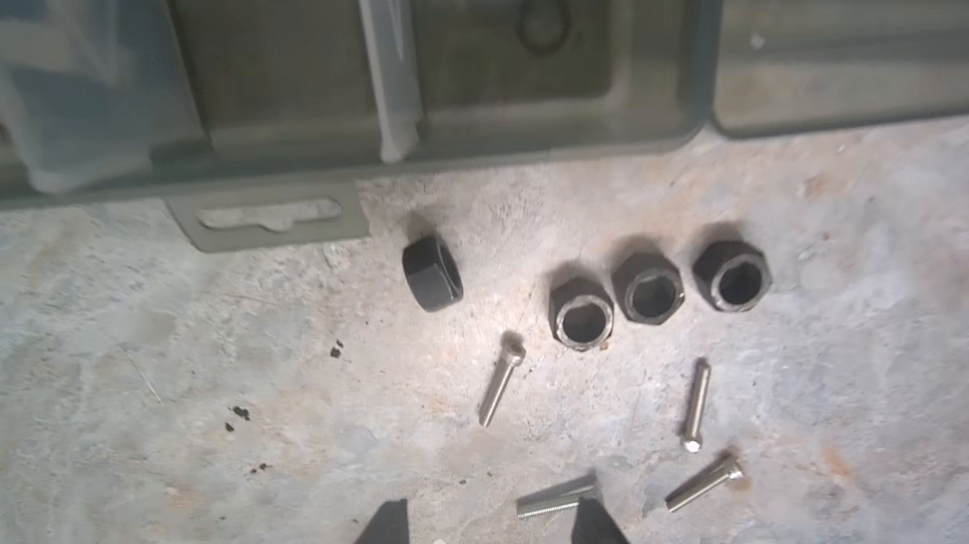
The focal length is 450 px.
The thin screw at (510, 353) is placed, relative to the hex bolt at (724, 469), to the left in this shot.
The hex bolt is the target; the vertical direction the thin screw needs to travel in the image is down.
